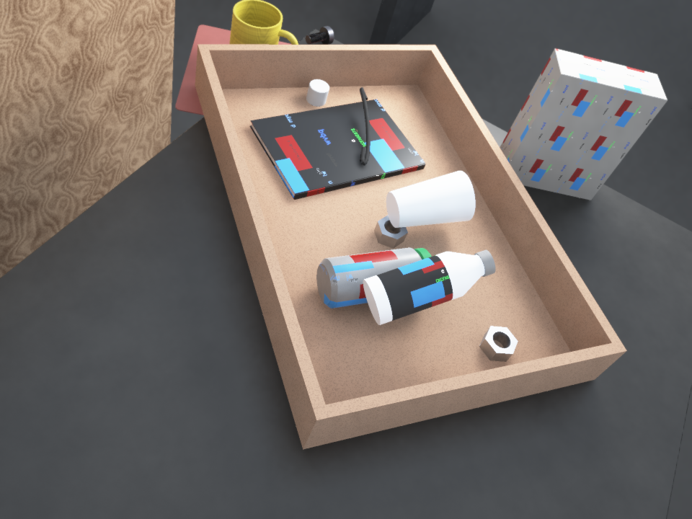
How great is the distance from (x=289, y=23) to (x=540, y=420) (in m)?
1.994

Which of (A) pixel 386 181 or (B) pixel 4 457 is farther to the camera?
(A) pixel 386 181

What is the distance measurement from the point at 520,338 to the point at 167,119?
1.044 meters

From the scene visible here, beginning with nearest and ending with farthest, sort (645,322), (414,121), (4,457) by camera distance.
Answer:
(4,457) < (645,322) < (414,121)

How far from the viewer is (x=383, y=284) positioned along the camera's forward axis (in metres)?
0.745

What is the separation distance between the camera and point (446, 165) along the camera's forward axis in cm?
103.7

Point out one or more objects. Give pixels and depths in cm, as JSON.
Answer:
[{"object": "book", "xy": [334, 148], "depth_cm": 98.4}, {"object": "nut", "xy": [388, 236], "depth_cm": 88.8}]

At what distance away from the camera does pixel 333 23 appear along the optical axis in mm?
2487

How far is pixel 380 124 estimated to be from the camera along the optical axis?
104.3 cm

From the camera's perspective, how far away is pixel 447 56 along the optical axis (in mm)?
2531

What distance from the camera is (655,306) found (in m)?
0.959

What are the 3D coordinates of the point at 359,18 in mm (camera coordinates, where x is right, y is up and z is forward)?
(52, 938, 2550)

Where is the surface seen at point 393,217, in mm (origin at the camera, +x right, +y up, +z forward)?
(64, 57, 890)

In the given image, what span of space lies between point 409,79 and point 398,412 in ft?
2.113

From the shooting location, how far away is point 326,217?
0.910 meters

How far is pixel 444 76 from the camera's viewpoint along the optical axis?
42.09 inches

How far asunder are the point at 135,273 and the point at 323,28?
595 millimetres

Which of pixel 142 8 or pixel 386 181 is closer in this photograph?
pixel 386 181
